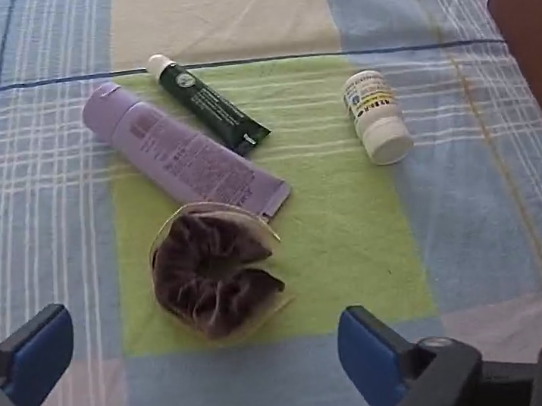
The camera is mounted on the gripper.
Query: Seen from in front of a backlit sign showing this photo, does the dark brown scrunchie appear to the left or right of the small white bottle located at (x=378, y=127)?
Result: left
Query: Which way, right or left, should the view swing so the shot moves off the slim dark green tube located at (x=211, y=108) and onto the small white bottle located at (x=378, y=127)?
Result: right
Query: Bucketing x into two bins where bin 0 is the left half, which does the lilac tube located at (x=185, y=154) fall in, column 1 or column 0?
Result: column 0
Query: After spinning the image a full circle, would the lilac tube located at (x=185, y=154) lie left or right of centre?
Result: left
